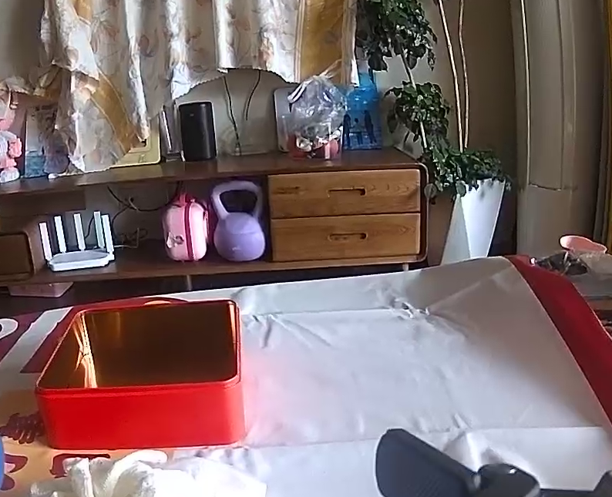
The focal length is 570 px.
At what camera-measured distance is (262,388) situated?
0.554 m

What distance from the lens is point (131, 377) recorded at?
608 mm

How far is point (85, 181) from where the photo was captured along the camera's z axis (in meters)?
1.847

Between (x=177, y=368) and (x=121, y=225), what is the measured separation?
162.2cm

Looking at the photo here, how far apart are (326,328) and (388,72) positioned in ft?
4.965

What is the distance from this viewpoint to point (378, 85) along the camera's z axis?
2030mm

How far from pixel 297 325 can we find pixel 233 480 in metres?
0.319

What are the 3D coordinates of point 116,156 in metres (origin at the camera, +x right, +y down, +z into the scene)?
(-0.671, -0.343, 1.980)

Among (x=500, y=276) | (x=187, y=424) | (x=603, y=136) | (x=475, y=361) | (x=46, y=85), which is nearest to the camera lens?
(x=187, y=424)

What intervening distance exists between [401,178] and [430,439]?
1.445 meters

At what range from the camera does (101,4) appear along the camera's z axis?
5.972 feet

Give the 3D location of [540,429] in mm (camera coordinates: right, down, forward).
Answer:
(215, 152, 464)

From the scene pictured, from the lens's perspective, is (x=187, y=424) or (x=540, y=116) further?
(x=540, y=116)

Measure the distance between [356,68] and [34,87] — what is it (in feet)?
3.812

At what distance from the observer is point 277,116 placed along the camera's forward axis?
6.796 feet

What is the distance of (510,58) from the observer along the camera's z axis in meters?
1.896

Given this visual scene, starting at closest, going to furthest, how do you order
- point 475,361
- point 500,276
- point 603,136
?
point 475,361, point 500,276, point 603,136

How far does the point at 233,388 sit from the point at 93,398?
117 mm

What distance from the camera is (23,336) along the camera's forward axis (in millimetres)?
676

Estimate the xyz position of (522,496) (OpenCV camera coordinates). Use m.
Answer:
(0.035, 0.037, 0.079)

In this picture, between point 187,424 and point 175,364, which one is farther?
point 175,364

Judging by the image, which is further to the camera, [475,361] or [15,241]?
[15,241]

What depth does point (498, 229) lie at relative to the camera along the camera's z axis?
2.050 meters
